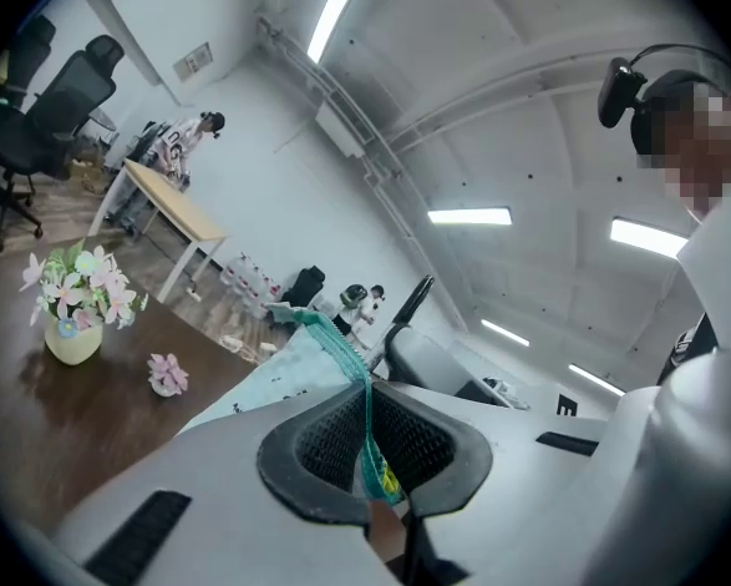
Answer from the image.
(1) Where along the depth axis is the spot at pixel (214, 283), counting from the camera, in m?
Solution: approx. 2.220 meters
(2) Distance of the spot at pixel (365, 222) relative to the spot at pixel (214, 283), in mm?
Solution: approx. 2725 millimeters
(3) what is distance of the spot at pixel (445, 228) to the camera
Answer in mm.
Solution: approx. 3848 millimeters
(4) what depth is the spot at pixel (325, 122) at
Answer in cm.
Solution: approx. 227.8 centimeters
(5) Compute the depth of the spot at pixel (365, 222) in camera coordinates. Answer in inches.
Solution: approx. 136.2 inches
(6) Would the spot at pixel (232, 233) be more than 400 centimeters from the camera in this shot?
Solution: no
